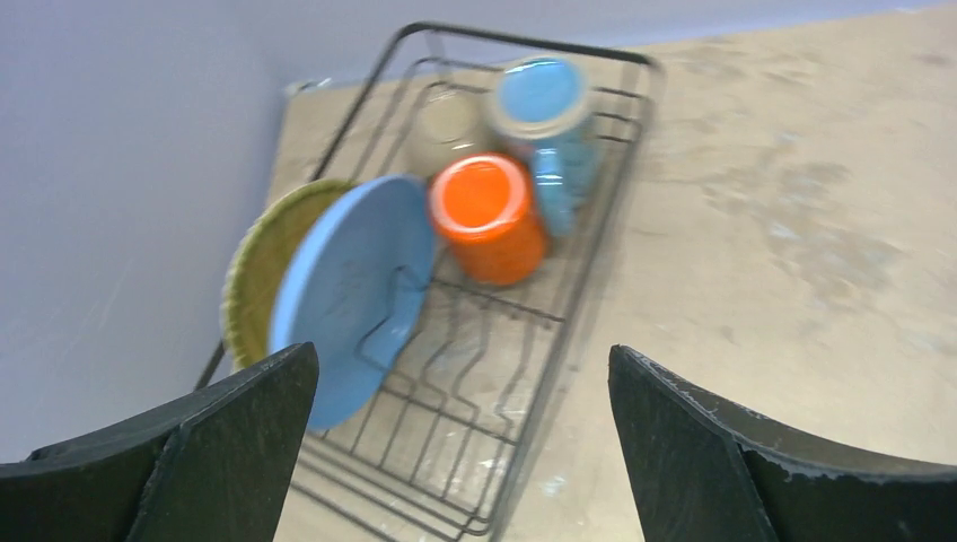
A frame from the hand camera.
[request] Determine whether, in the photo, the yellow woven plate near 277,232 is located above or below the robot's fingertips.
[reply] Above
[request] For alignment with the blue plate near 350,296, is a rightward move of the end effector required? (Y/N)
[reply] N
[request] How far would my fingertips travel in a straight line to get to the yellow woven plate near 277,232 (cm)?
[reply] Approx. 25.2cm
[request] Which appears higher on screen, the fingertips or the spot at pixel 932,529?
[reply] The fingertips
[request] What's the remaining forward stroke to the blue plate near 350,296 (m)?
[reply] Approx. 0.145m
